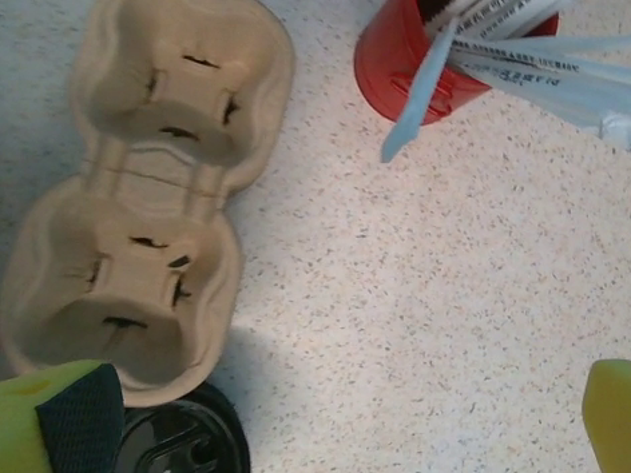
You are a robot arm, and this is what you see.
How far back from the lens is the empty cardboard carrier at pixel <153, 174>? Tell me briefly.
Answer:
Estimated at 10 in.
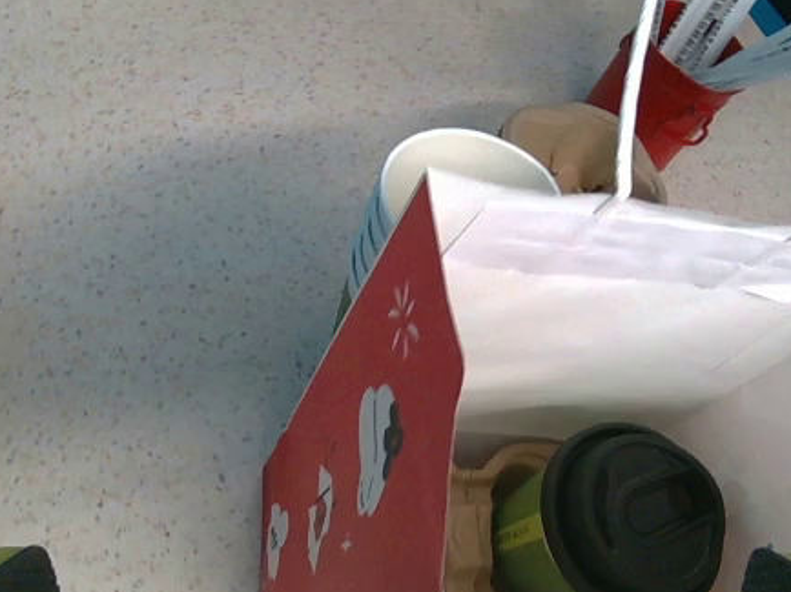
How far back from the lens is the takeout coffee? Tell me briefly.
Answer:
Estimated at 12 in.
